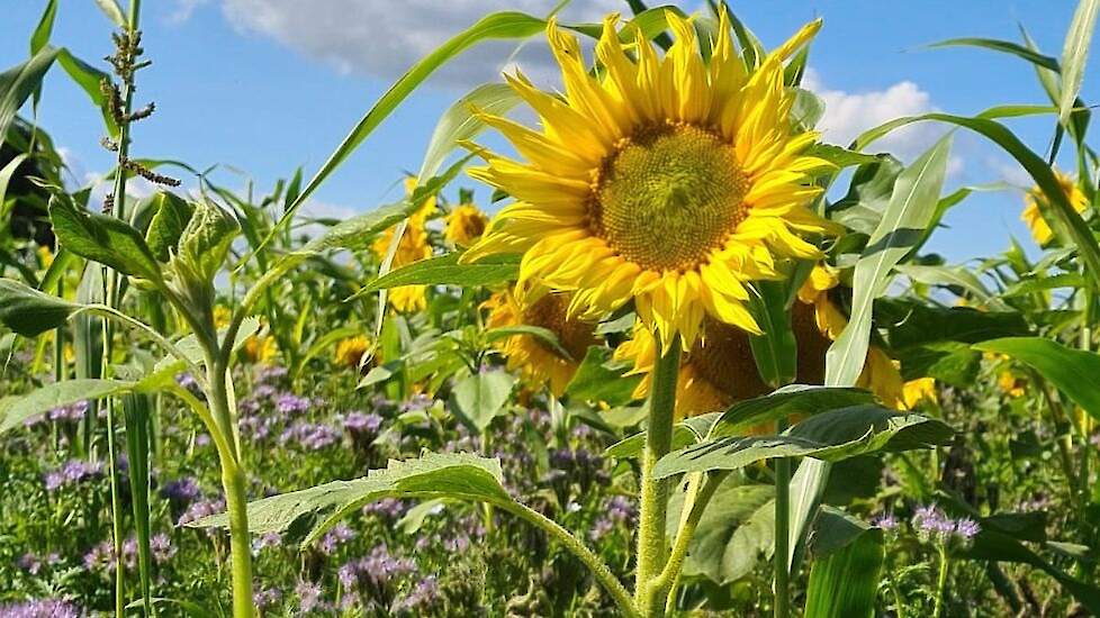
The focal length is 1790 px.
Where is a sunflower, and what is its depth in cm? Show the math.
Pixel: (656, 179)
Endpoints: (463, 256), (825, 162)
Apparent span = sqrt((825 - 463)^2 + (256 - 162)^2) = 374 px
Physical span ≈ 18.6 cm
Distance from the camera = focal length * physical span / apparent span = 1790 * 18.6 / 374 = 89.0 cm
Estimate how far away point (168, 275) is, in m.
0.837
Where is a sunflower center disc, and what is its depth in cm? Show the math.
Pixel: (669, 197)
Endpoints: (598, 235), (736, 158)
Apparent span = sqrt((736 - 598)^2 + (235 - 158)^2) = 158 px
Physical span ≈ 7.9 cm
Distance from the camera = focal length * physical span / apparent span = 1790 * 7.9 / 158 = 89.5 cm
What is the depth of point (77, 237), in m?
0.800
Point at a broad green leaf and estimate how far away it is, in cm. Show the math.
Pixel: (377, 487)
Endpoints: (188, 525), (498, 469)
Apparent span = sqrt((498 - 188)^2 + (525 - 469)^2) = 315 px
Physical span ≈ 14.4 cm
Distance from the camera = focal length * physical span / apparent span = 1790 * 14.4 / 315 = 81.8 cm
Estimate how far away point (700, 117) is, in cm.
91.2
